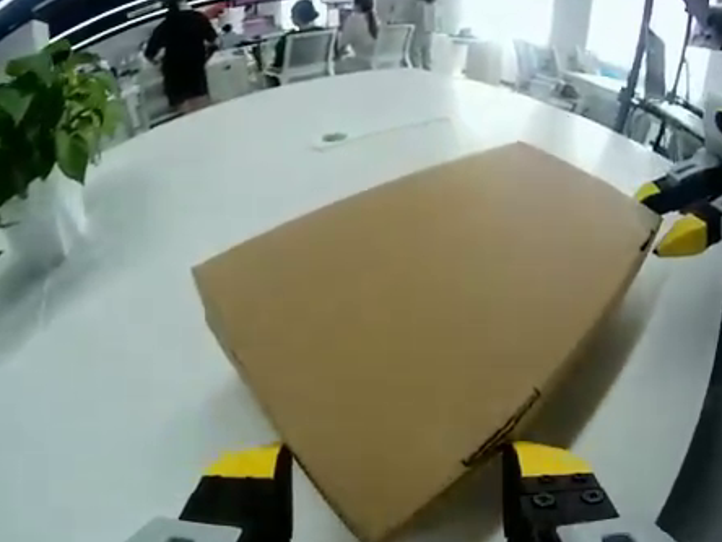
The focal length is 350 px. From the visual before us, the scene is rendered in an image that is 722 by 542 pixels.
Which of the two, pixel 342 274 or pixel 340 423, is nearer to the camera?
pixel 340 423

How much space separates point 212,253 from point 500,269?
283mm

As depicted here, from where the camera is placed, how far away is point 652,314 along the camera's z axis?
234 mm

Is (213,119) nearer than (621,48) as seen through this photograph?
Yes

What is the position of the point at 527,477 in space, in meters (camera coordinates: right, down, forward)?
(0.045, 0.058, 0.075)

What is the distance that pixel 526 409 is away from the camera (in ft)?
0.330

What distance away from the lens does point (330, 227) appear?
0.181m

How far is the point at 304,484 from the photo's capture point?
166 millimetres

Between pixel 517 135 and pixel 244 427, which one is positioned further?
pixel 517 135

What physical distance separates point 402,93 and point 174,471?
2.913 feet

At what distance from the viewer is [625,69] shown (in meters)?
2.824

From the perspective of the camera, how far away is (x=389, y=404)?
4.13 inches

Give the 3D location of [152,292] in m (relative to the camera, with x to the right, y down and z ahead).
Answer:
(-0.208, 0.017, 0.295)

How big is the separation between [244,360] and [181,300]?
20.1 cm

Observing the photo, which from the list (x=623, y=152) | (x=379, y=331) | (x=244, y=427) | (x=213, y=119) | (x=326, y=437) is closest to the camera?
(x=326, y=437)

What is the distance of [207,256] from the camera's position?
1.076 feet

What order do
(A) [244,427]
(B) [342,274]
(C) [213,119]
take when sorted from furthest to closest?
(C) [213,119], (A) [244,427], (B) [342,274]

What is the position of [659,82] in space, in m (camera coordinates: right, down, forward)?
(0.949, -0.663, 0.675)

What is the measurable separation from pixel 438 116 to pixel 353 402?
661 millimetres

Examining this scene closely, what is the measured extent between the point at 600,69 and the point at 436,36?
2.067 m

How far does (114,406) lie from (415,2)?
3900 millimetres

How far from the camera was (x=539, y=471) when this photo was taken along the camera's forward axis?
7.7 centimetres

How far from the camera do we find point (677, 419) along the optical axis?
0.157 m
